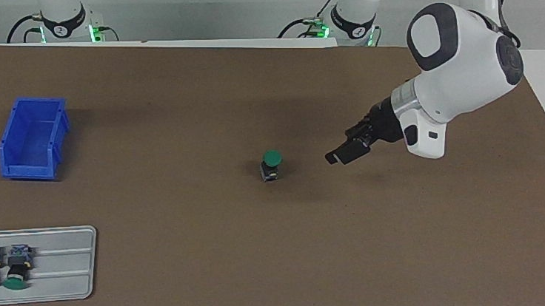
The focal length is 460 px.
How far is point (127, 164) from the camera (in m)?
1.021
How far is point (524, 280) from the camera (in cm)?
88.3
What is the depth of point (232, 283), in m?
0.873
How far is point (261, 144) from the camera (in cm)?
106.2
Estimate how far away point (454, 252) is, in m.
0.913
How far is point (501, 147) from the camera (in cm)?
107.2
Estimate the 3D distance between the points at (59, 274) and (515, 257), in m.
0.904
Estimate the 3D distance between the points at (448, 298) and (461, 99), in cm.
41.5
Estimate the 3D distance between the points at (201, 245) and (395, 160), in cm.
48.6
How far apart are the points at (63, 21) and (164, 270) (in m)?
0.760
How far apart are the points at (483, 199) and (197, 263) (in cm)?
63.8
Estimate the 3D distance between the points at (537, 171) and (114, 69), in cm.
103.9
